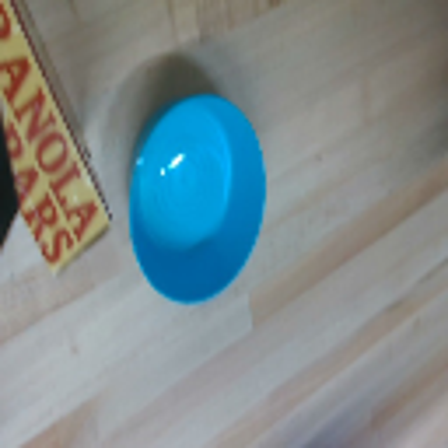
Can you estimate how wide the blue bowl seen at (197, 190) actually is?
11.2 centimeters.
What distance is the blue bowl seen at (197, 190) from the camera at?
38.2 centimeters.
